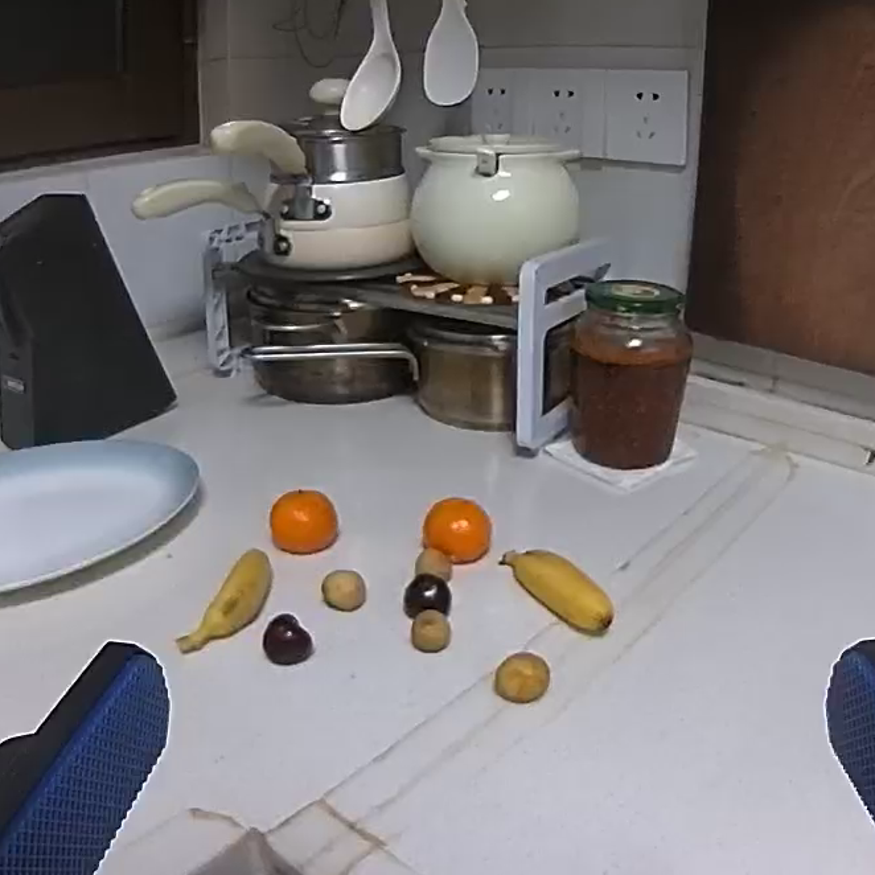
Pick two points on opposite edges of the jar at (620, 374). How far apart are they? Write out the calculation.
Actual size ≈ 9.2 cm
Edge pixels: (574, 374), (687, 374)
Apparent size = 687 − 574 = 113 px
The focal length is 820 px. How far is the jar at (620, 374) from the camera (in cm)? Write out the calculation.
Distance from the camera = focal length × actual size ÷ apparent size = 820 × 9.2 ÷ 113 = 66.8 cm
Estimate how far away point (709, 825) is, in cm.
32.8
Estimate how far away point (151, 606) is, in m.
0.48
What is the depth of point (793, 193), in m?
0.63
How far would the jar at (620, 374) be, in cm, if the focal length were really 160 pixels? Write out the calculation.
Distance from the camera = focal length × actual size ÷ apparent size = 160 × 9.2 ÷ 113 = 13.0 cm
